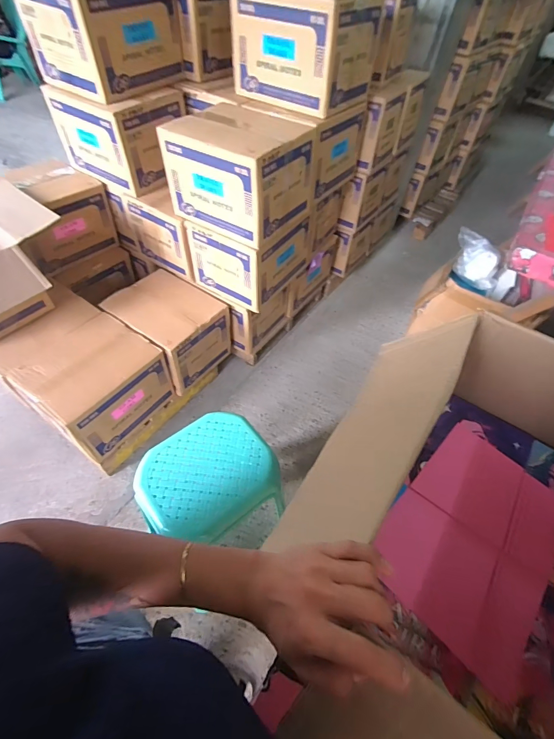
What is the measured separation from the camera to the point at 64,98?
147.1 cm

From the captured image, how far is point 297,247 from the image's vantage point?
62.38 inches

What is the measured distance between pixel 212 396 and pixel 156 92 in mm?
1326

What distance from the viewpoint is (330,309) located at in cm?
228.8

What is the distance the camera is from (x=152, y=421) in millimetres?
1574

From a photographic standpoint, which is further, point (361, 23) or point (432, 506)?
point (361, 23)

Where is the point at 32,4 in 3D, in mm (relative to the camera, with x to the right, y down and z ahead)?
(-846, -1261, 1256)

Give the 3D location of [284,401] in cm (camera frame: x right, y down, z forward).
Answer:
(3.9, 15.9, 179.7)

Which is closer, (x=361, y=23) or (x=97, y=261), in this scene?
(x=361, y=23)

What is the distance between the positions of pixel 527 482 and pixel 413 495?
0.179 meters

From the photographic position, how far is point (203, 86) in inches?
61.44

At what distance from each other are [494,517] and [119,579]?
469mm

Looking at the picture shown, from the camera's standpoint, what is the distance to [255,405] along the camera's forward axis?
69.49 inches

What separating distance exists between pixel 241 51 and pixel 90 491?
1842 mm

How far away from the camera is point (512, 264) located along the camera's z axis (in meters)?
1.237

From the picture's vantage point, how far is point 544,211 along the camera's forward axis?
1366mm

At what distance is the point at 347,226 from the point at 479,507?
5.921ft

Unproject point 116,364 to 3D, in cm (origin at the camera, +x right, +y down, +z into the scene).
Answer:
(-61.7, -1.9, 138.4)

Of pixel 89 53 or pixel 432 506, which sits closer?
pixel 432 506

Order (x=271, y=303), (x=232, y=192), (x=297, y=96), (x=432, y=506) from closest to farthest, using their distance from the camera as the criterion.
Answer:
(x=432, y=506)
(x=232, y=192)
(x=297, y=96)
(x=271, y=303)

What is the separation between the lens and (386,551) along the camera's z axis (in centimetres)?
45.5

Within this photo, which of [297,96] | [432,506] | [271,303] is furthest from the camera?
[271,303]

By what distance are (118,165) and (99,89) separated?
250 mm
